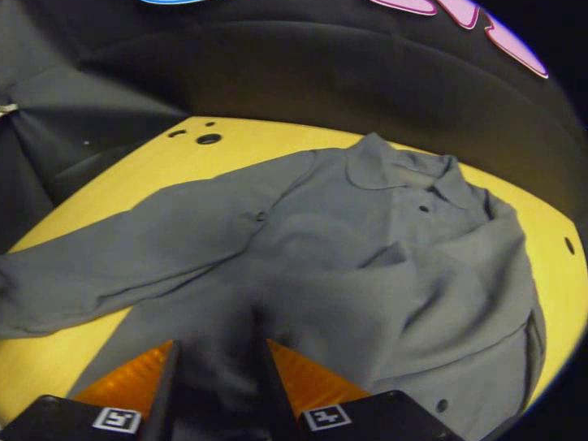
Say which is more distant from the camera: the spot at pixel [408, 350] or the spot at pixel [406, 254]. Use a full sentence. For the spot at pixel [408, 350] versus the spot at pixel [406, 254], the deeper object is the spot at pixel [406, 254].
What distance is the spot at pixel [133, 244] from the camera at? Use a full sentence. From where the picture was taken, the spot at pixel [133, 244] is about 259 millimeters away.
What's the 3D distance the spot at pixel [133, 244] to the spot at pixel [406, 254]? Use a full sentence. A string stretched from the spot at pixel [133, 244] to the spot at pixel [406, 254] would measure 311 millimeters.
Compute the depth of the spot at pixel [357, 196] in camera coordinates. Use a full sentence. In this image, the depth of the spot at pixel [357, 196] is roughly 358 millimeters.
